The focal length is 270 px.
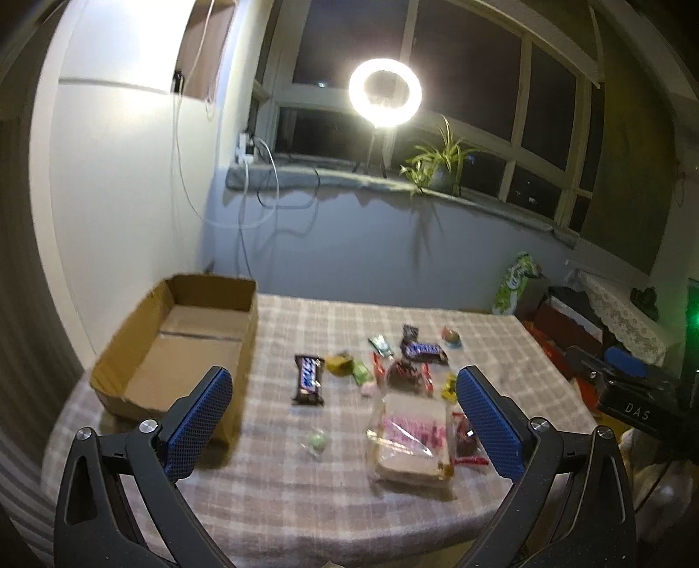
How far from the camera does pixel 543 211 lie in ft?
5.49

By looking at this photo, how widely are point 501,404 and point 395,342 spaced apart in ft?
1.20

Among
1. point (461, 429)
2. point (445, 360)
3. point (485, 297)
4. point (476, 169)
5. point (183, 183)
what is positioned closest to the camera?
point (461, 429)

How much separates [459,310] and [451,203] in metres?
0.46

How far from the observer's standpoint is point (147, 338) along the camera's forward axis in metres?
0.31

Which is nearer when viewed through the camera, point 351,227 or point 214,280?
point 214,280

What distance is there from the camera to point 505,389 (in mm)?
355

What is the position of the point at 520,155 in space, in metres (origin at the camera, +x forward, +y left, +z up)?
(1.439, -1.256, 0.962)

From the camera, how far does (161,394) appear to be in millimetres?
253

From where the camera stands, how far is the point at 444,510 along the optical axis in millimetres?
191

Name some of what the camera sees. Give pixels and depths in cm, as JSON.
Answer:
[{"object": "tabletop", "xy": [306, 481], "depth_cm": 21.3}, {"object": "dark red-trimmed packet", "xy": [468, 444], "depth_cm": 24.6}, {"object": "small green candy", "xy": [316, 442], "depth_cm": 25.5}, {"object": "open cardboard box", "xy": [144, 376], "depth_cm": 26.7}, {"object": "brown chocolate bar", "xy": [309, 379], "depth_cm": 31.5}]

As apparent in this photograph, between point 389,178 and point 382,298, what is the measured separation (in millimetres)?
463

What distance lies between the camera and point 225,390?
97mm

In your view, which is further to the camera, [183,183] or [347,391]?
[183,183]

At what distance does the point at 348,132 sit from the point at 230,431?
5.186 ft

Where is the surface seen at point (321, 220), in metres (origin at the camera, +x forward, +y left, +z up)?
(0.847, 0.075, 0.224)

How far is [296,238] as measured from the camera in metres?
0.87

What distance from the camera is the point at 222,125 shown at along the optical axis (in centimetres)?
66.6
